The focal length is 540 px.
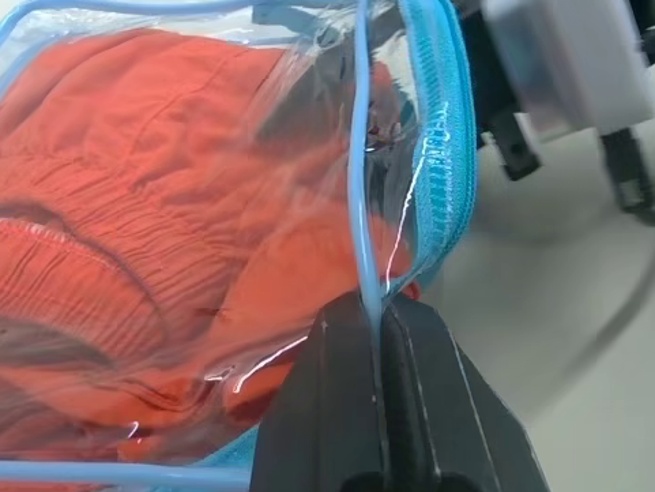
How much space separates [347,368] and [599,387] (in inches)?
6.44

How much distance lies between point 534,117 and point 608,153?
3.2 cm

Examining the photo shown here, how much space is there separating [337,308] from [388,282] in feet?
0.060

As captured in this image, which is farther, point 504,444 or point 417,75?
point 417,75

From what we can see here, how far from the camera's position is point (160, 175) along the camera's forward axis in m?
0.187

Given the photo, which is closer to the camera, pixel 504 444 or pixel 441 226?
pixel 504 444

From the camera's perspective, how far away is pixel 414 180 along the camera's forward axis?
0.365ft

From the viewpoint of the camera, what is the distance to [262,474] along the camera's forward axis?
59 millimetres

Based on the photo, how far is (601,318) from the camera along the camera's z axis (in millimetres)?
212

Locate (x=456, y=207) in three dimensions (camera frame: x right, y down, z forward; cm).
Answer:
(2.7, -0.8, 11.1)

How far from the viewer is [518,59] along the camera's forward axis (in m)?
0.148

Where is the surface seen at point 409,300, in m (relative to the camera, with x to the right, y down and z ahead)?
(0.013, 0.009, 0.089)

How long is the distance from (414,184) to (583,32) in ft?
0.219

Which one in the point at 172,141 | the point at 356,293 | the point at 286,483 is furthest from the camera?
the point at 172,141

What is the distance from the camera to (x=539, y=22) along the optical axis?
138 millimetres

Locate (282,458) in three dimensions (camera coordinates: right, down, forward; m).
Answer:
(-0.005, 0.024, 0.060)

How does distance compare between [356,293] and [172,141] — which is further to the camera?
[172,141]

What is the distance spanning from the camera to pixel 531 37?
14.2cm

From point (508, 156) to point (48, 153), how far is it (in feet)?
0.523

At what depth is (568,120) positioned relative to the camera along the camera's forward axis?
0.503ft

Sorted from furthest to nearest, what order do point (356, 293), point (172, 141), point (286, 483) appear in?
point (172, 141), point (356, 293), point (286, 483)

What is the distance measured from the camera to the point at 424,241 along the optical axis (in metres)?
0.107
